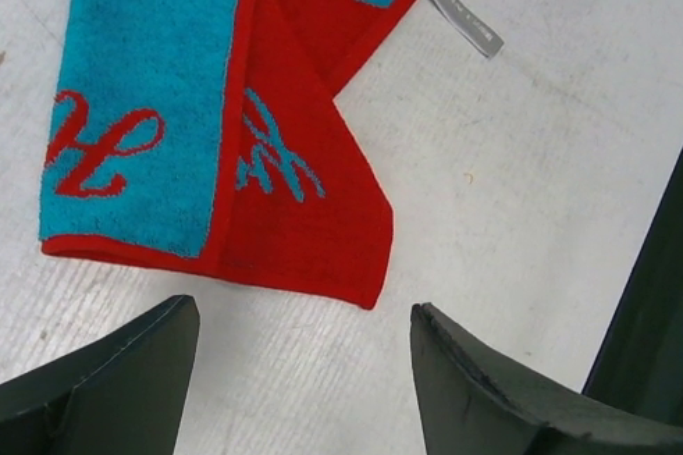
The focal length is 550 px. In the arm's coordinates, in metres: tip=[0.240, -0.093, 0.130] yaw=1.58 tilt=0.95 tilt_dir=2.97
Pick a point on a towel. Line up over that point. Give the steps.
Towel: pixel (203, 157)
Where the gripper would land: (252, 296)
Gap right in the picture ≈ -0.024 m
Gap up in the picture ≈ 0.064 m
Picture right, in the arm's axes = (cos(yaw), sin(yaw)) = (cos(1.58), sin(1.58)) = (-0.009, 1.000)
Picture up, in the arm's axes = (-sin(yaw), cos(yaw)) = (-1.000, -0.009)
Move = gap right × picture right + gap up × picture up = -0.024 × (-0.009, 1.000) + 0.064 × (-1.000, -0.009) = (-0.064, -0.025) m
New position = tip + move = (0.240, -0.093) + (-0.064, -0.025) = (0.176, -0.118) m
Length of the move = √((-0.064)² + (-0.025)²) = 0.069 m
Lined up before moving (within 0.02 m)? 0.069 ≥ 0.02, so no
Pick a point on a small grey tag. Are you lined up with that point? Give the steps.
Small grey tag: pixel (484, 39)
Where the gripper would land: (252, 296)
Gap right in the picture ≈ 0.126 m
Gap up in the picture ≈ 0.142 m
Picture right, in the arm's axes = (cos(yaw), sin(yaw)) = (cos(1.58), sin(1.58)) = (-0.009, 1.000)
Picture up, in the arm's axes = (-sin(yaw), cos(yaw)) = (-1.000, -0.009)
Move = gap right × picture right + gap up × picture up = 0.126 × (-0.009, 1.000) + 0.142 × (-1.000, -0.009) = (-0.143, 0.125) m
New position = tip + move = (0.240, -0.093) + (-0.143, 0.125) = (0.097, 0.032) m
Length of the move = √((-0.143)² + 0.125²) = 0.190 m
Lined up (within 0.02 m)? 0.190 ≥ 0.02, so no
